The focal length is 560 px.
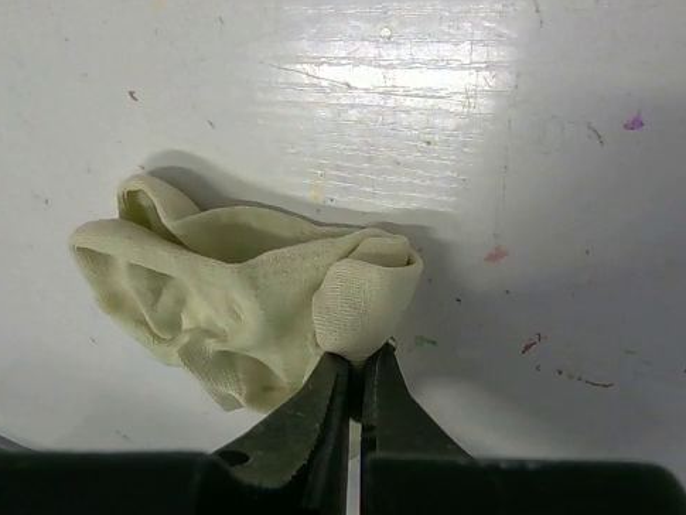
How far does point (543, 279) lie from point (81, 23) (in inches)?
5.14

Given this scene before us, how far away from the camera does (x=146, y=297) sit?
0.567 feet

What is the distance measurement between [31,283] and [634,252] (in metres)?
0.241

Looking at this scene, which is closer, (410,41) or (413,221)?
(410,41)

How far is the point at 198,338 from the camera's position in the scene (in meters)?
0.173

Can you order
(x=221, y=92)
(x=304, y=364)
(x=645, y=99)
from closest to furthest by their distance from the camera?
(x=645, y=99) < (x=221, y=92) < (x=304, y=364)

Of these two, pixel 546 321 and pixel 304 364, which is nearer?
pixel 546 321

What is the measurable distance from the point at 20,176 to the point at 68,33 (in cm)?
7.3

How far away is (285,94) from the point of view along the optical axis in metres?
0.130

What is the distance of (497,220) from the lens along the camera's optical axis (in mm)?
121

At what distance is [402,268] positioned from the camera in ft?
0.414

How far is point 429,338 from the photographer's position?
0.153 metres

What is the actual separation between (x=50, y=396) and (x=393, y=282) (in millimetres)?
284

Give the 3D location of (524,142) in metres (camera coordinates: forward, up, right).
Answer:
(0.109, 0.023, 0.036)

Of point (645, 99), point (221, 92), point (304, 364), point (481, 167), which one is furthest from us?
point (304, 364)

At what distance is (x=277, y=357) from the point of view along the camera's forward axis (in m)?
0.164

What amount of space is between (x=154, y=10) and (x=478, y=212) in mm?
88

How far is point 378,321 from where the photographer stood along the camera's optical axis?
5.06 inches

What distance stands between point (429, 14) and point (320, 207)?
5.6 centimetres

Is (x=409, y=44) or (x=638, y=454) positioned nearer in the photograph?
(x=409, y=44)

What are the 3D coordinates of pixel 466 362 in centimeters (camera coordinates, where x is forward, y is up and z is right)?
(15.2, -2.9, 3.4)

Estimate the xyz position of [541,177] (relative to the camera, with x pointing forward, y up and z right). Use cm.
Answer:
(11.1, 1.6, 4.0)

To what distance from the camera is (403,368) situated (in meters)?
0.165
